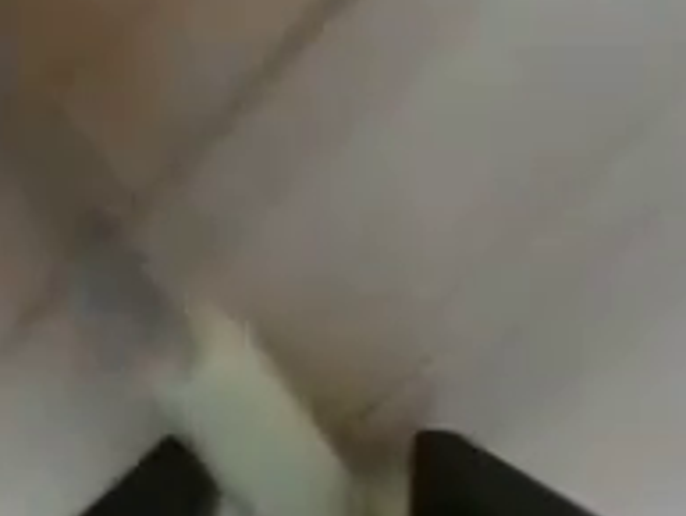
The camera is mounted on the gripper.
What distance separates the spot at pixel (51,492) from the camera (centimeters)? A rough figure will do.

9

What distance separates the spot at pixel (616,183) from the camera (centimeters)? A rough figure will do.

8

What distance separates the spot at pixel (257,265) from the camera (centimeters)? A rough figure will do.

8

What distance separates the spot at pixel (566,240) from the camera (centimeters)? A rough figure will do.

8

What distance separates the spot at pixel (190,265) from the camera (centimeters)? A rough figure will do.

8

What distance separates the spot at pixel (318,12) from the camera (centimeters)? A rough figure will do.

7

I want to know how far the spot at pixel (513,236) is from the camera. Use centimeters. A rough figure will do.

8

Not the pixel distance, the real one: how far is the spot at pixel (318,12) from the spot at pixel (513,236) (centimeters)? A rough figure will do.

2

